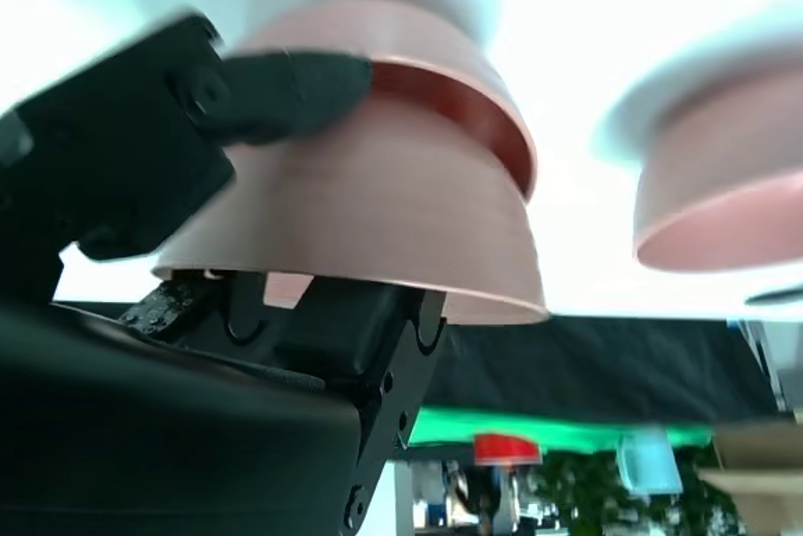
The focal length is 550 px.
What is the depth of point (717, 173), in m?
0.194
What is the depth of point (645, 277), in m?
0.494
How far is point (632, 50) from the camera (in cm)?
21.8
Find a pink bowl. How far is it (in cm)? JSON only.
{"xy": [727, 184], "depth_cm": 18.9}
